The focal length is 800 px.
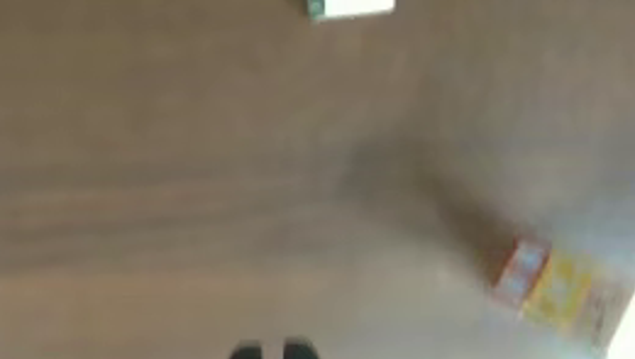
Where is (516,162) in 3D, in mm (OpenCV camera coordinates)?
(96, -9, 389)

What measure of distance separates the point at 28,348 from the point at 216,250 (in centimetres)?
9.0

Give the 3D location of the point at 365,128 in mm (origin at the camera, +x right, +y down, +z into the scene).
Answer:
(22, -24, 367)

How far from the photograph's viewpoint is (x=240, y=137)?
353mm

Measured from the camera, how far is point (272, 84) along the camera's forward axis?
354mm

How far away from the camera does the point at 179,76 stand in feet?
1.125

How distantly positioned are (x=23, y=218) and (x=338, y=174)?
0.457ft

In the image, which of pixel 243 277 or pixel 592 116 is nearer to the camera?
pixel 243 277

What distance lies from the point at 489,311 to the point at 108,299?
7.09 inches

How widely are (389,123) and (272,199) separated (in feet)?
0.213

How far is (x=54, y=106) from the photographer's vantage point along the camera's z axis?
13.04 inches

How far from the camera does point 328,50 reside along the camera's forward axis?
35.8 centimetres

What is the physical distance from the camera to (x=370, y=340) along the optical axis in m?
0.380

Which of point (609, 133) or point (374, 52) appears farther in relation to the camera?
point (609, 133)

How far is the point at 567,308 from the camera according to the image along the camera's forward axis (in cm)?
34.0

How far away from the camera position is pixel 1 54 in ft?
1.059

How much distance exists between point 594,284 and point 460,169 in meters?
0.082

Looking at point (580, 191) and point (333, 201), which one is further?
point (580, 191)

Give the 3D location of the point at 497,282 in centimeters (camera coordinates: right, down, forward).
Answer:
(8.6, 4.9, 39.3)

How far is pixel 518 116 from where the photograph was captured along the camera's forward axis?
386 mm

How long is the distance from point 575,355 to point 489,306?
5.4 cm
